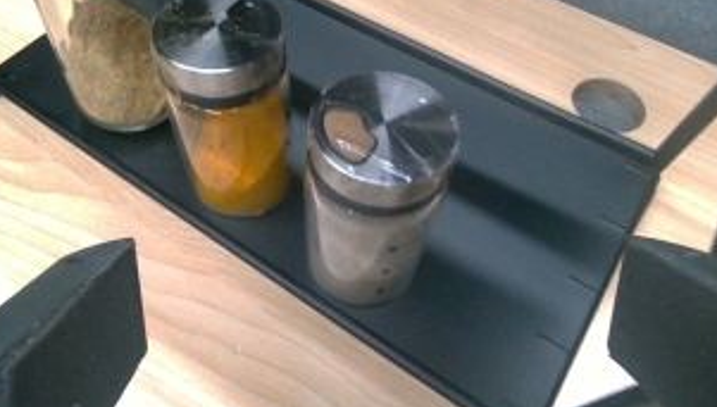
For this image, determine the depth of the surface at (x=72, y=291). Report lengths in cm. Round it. 7
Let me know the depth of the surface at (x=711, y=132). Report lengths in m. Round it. 0.38
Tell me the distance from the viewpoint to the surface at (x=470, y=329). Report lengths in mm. 274
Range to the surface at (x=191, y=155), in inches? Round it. 10
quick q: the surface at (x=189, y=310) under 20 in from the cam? yes
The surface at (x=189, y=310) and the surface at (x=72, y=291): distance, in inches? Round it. 9
